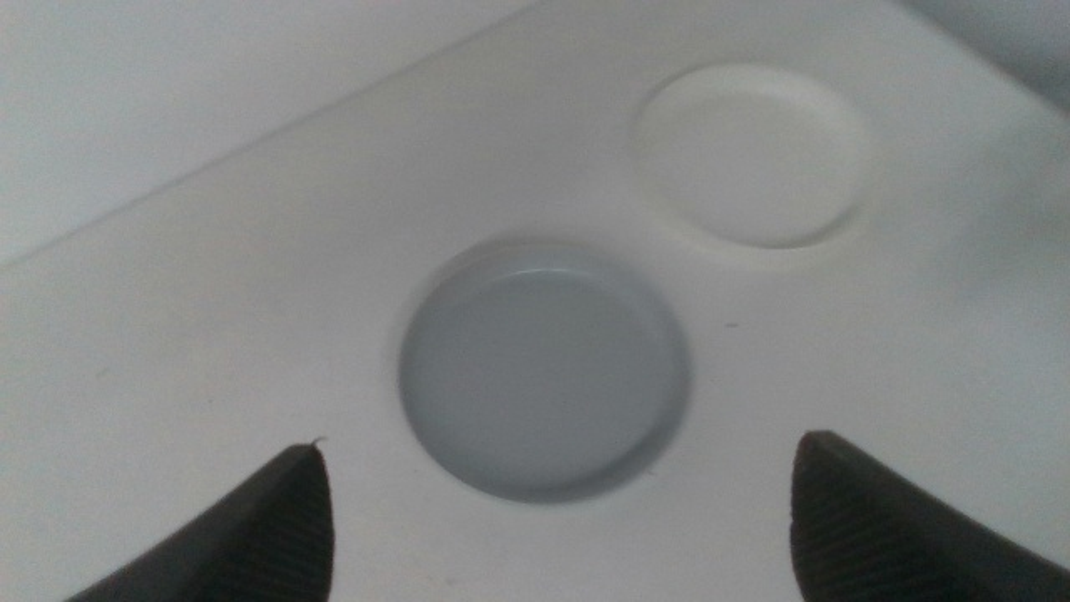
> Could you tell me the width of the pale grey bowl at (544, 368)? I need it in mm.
190 millimetres
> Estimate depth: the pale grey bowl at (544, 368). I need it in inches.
19.7 inches
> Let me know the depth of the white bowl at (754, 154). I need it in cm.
60.7 centimetres
